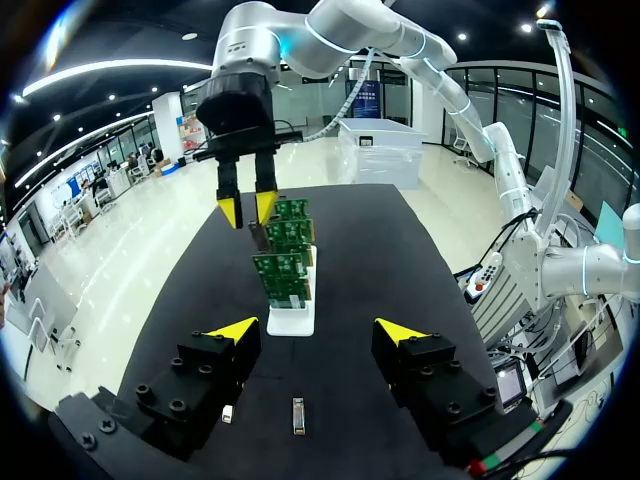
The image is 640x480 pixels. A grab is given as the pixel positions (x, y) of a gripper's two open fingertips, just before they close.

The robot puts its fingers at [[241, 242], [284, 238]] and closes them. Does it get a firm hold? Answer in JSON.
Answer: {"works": true}

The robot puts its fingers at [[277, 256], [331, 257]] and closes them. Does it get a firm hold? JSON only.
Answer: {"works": false, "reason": "finger_hits_object"}

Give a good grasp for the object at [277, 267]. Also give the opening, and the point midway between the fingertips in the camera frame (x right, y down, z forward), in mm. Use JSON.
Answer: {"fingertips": [[242, 244], [306, 241]], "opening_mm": 80, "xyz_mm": [-59, 0, 249]}

